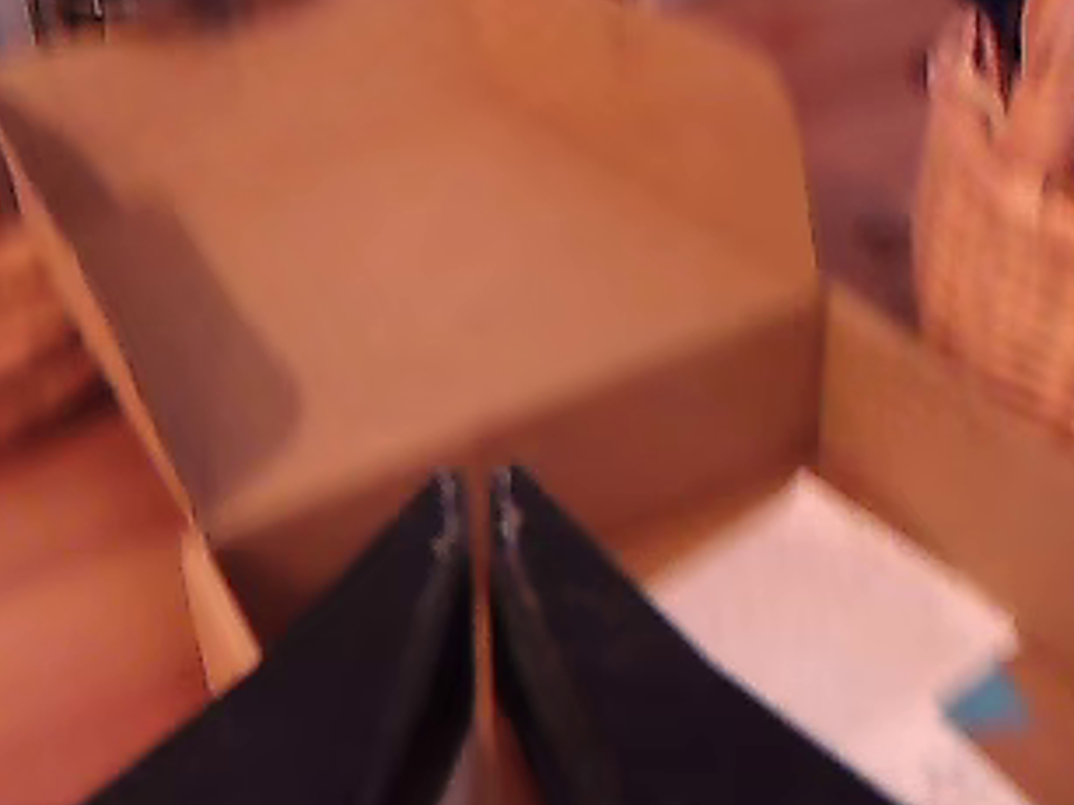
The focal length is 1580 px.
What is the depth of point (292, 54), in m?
0.594
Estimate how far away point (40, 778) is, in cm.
40.5
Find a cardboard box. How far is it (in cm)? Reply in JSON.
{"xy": [463, 211], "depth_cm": 51.1}
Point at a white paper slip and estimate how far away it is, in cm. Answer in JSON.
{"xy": [806, 603], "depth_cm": 43.2}
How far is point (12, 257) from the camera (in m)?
0.540
